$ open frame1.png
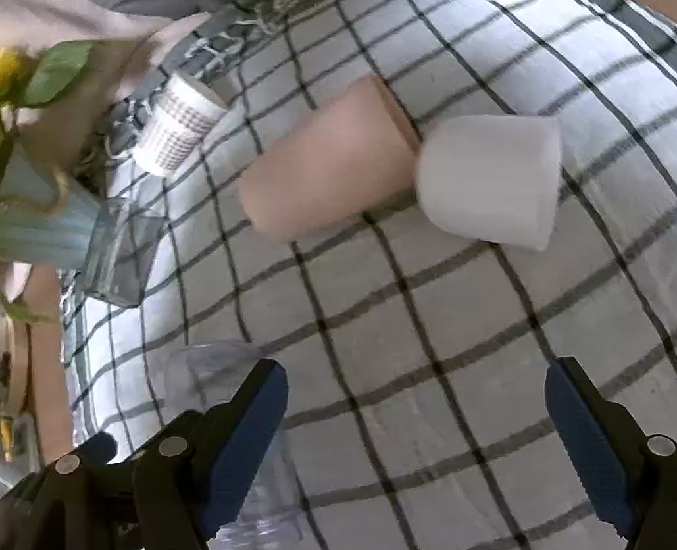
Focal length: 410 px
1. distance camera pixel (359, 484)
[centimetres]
Roughly 21.8 centimeters.
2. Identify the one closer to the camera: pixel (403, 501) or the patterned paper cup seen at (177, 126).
Pixel (403, 501).
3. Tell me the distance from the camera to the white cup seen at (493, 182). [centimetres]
Roughly 17.1 centimeters.
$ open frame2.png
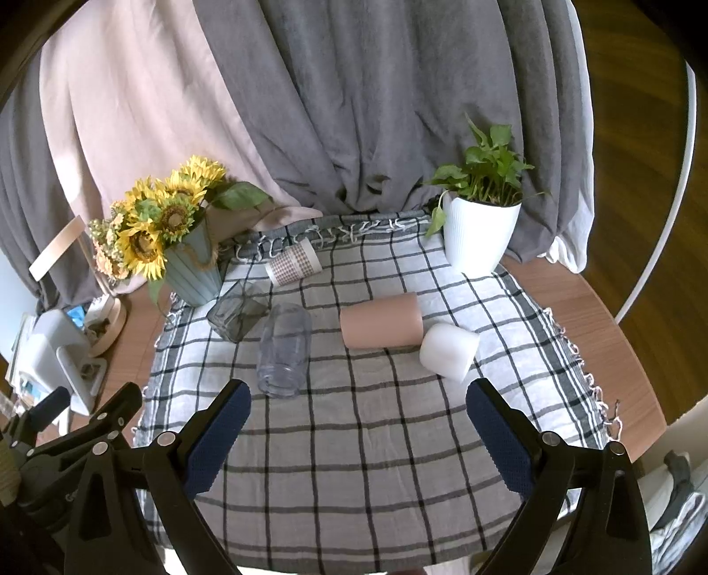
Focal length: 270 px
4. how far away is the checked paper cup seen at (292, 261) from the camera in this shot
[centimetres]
Roughly 47.7 centimeters.
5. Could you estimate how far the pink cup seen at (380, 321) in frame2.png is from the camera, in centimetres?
Roughly 35.6 centimeters.
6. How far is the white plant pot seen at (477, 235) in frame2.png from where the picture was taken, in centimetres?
Roughly 40.9 centimeters.
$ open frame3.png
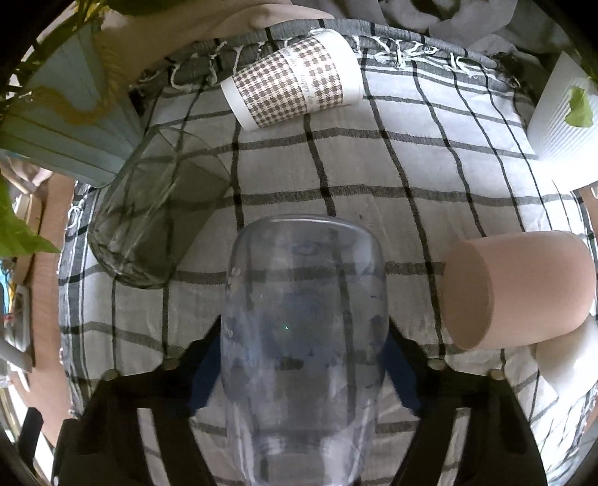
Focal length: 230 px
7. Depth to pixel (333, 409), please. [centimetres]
Roughly 6.9 centimeters.
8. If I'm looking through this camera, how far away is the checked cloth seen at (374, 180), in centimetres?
Roughly 15.0 centimeters.
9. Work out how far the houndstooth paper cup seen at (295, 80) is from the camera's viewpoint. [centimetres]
Roughly 12.3 centimeters.
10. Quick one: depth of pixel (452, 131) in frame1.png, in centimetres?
Roughly 18.6 centimeters.
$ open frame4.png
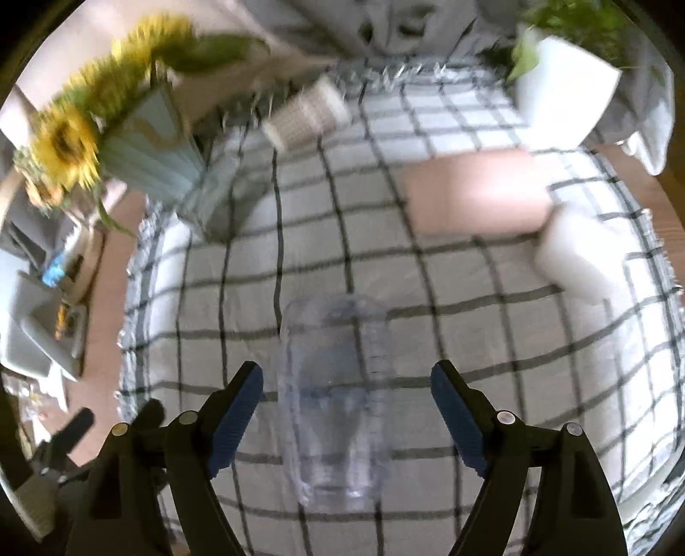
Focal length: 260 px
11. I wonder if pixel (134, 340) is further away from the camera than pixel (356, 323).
Yes.
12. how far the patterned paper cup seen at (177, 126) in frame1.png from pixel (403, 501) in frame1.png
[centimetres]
Roughly 36.0 centimeters.
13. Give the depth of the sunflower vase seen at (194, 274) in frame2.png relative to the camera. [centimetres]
Roughly 44.2 centimeters.
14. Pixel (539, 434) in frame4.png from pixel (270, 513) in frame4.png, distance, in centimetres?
Roughly 21.1 centimeters.
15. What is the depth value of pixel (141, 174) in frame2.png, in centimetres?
Roughly 39.2 centimeters.
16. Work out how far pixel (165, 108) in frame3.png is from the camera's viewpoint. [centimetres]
Roughly 19.5 centimeters.
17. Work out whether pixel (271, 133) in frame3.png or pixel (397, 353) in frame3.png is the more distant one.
Pixel (271, 133) in frame3.png.
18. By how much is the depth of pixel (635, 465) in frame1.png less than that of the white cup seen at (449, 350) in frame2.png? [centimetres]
25.8 centimeters.
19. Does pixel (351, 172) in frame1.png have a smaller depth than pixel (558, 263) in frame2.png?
Yes.
